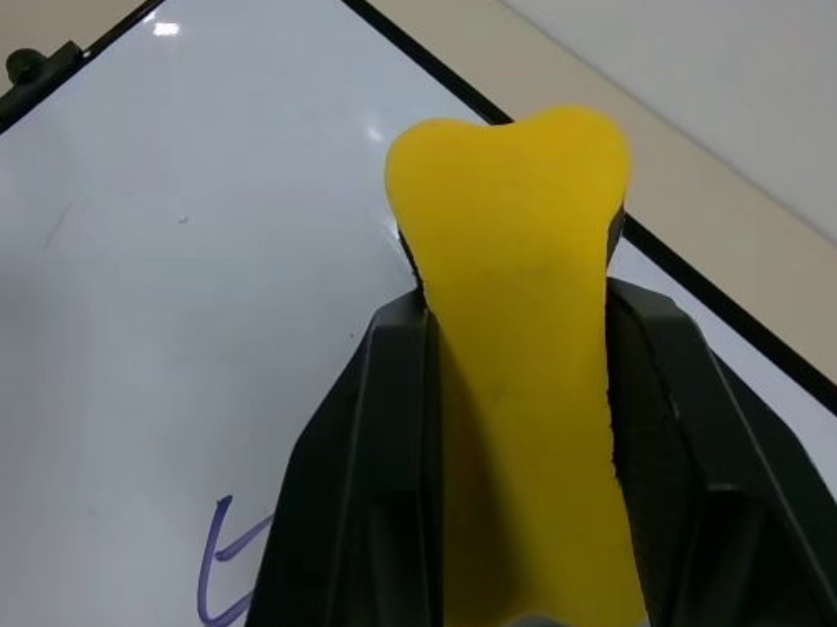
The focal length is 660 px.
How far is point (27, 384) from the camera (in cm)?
15.9
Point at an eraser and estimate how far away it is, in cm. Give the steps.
Location: (516, 352)
Edges: (505, 125), (533, 616)
Apparent size = √((533 − 505)² + (616 − 125)²) = 492 px
Real size ≈ 6.4 cm
Distance from the camera = focal length × real size ÷ apparent size = 660 × 6.4 ÷ 492 = 8.6 cm
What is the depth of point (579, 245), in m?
0.085
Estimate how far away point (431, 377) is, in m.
0.078
